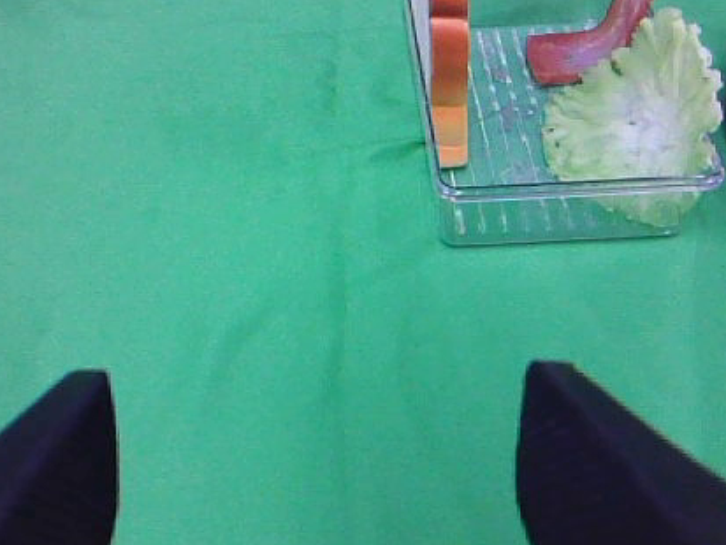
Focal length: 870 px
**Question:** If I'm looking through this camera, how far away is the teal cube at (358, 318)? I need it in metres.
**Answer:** Teal cube not visible

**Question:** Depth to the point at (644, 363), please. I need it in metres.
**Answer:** 0.409 m

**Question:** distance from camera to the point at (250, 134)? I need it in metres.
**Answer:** 0.492 m

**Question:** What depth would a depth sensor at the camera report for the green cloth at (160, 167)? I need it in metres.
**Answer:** 0.477 m

